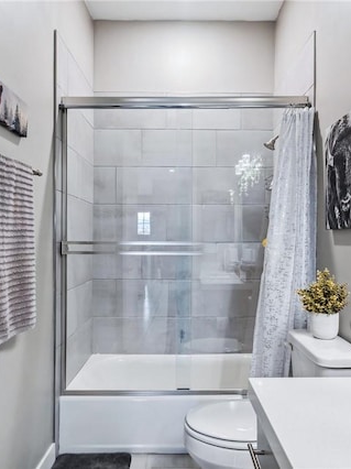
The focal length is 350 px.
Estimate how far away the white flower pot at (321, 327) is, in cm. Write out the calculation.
Edges: (308, 326), (339, 326)
Actual size ≈ 12.8 cm
Size in the image = 339 - 308 = 31 px
Distance from the camera = focal length · actual size / size in the image = 350 · 12.8 / 31 = 144.5 cm
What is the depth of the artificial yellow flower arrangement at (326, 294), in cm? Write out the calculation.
Edges: (307, 312), (338, 281)
Actual size ≈ 18.2 cm
Size in the image = √((338 - 307)² + (312 - 281)²) = 44 px
Distance from the camera = focal length · actual size / size in the image = 350 · 18.2 / 44 = 144.8 cm
